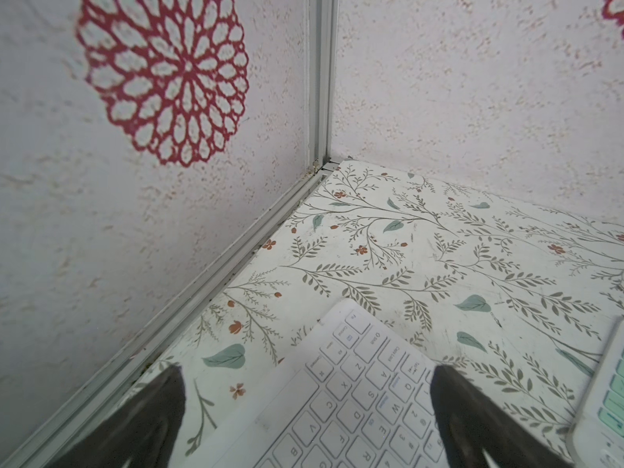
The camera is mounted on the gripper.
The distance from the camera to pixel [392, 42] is 35cm.
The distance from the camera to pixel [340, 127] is 45cm.
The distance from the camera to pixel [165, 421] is 8cm.
